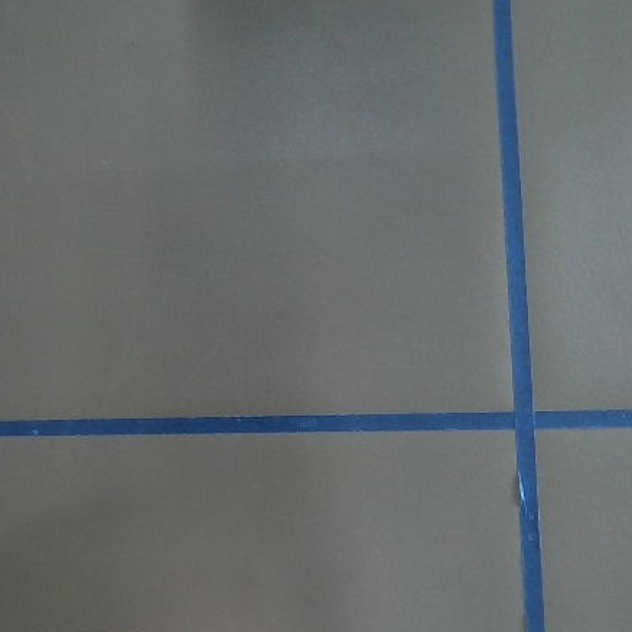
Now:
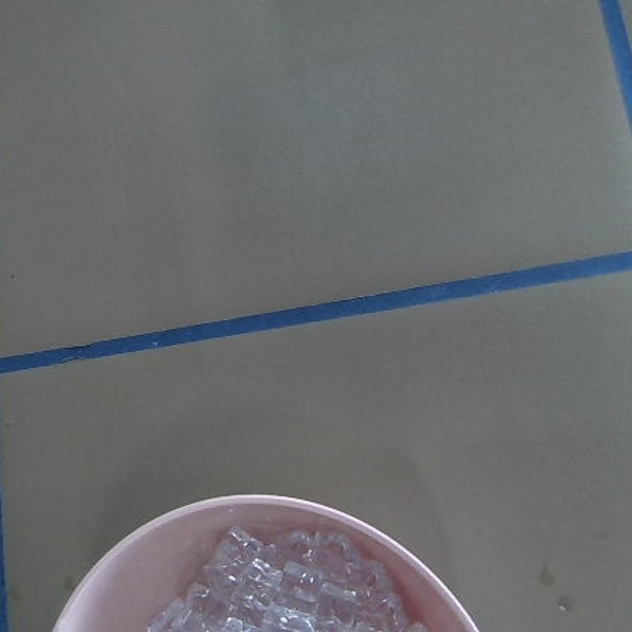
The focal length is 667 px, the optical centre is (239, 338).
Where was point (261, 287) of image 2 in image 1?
[144, 392]
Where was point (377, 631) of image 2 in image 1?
out of view
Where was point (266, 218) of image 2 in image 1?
[157, 323]
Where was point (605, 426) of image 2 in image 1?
[438, 573]
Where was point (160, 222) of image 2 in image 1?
[54, 310]
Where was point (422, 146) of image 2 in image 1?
[314, 276]
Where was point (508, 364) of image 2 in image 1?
[362, 502]
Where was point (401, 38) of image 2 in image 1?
[310, 161]
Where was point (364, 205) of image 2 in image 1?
[251, 326]
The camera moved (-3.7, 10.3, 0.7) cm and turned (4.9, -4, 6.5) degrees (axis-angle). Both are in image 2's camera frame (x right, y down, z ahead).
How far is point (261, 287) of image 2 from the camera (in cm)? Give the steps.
In image 1: (144, 392)
Lens distortion: small
Without the rotation = (144, 392) rotated by (-4.9, 4, -6.5) degrees = (200, 457)
Disparity in y = 457 - 287 = 170 px
Pixels from centre = 457 - 338 = 119 px
Depth = (focal length · move down - pixels from centre · move ahead) / disparity = (667 · 10.3 - 119 · 0.7) / 170 = (6870.1 - 83.3) / 170 = 6786.8 / 170 = 39.9 cm
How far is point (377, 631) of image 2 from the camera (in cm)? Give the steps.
In image 1: out of view, so can't triangulate
Depth ≈ 32.1 cm
